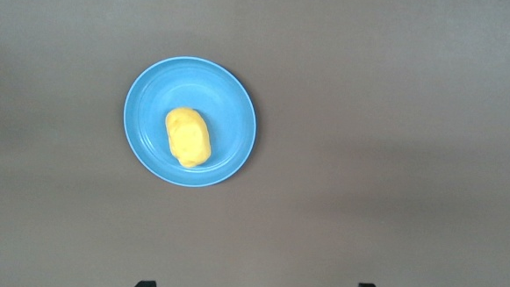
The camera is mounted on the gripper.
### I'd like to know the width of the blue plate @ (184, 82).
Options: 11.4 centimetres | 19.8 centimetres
19.8 centimetres

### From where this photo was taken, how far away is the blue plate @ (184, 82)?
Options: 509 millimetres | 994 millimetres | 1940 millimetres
509 millimetres

